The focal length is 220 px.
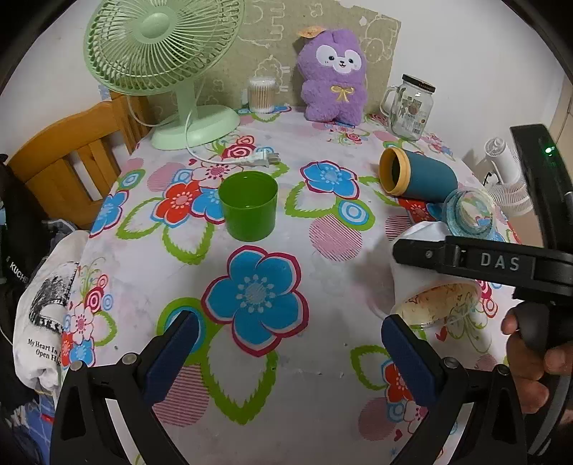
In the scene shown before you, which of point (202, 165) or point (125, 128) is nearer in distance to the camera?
point (202, 165)

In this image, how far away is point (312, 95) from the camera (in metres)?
0.338

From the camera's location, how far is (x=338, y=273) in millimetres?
192

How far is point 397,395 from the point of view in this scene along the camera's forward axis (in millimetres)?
131

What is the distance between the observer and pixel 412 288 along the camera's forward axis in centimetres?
13.5

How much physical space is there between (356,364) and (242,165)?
26.4 cm

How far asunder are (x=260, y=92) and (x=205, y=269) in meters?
0.369

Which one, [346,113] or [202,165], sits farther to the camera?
[346,113]

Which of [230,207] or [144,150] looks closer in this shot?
[230,207]

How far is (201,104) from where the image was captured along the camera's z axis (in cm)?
38.7

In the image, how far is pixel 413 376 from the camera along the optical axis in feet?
0.225

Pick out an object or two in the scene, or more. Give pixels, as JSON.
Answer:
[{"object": "green cup", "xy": [249, 205]}, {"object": "wooden chair", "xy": [67, 158]}, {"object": "green fan", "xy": [161, 46]}]

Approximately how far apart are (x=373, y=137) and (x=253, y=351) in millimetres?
403

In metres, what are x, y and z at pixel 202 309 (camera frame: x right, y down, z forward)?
(-0.070, 0.049, 0.166)

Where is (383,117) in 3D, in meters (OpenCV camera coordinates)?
(0.237, -0.331, 0.443)

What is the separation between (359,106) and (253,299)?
1.319ft

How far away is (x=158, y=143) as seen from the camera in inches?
12.00

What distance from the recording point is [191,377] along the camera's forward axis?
0.133 metres
